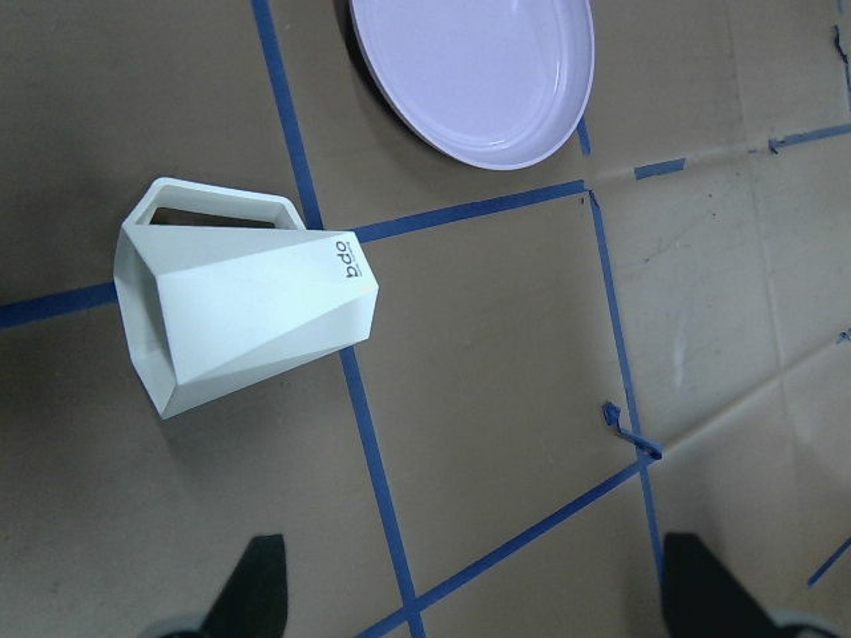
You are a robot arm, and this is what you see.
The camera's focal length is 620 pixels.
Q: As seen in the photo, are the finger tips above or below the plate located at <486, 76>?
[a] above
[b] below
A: b
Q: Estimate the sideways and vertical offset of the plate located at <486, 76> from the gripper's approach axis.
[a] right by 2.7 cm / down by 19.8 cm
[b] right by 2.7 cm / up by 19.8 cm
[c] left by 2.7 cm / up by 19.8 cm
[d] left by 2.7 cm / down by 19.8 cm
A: b
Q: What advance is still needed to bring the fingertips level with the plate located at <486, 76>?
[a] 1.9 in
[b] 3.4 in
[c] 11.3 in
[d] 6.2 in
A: c
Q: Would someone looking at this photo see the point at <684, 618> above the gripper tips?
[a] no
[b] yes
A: a
